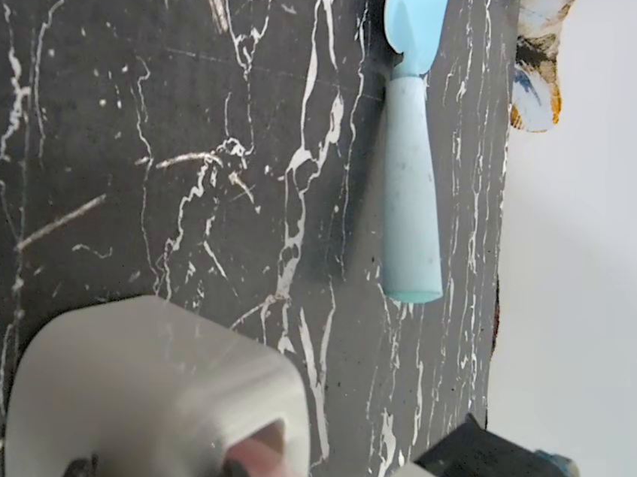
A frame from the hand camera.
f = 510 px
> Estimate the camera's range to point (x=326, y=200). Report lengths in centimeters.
21.2cm.
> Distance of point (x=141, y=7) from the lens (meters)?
0.115m.
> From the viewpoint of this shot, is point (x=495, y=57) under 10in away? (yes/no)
No.
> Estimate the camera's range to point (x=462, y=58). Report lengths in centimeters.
34.9cm.
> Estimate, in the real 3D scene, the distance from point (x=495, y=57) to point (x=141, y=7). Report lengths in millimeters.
346mm.
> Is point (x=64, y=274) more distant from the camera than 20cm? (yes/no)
No.
